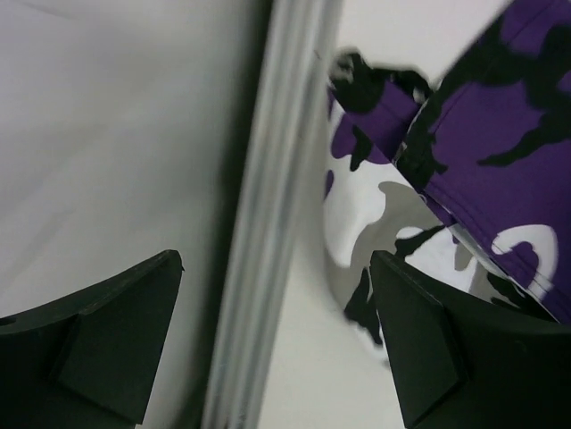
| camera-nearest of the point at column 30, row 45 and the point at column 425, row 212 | The point at column 30, row 45. |
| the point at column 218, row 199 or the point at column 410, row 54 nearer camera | The point at column 410, row 54. |
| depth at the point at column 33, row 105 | 0.168 metres. |
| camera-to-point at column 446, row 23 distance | 0.259 metres. |
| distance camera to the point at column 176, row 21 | 0.255 metres. |
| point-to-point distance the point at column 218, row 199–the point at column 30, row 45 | 0.240 metres. |
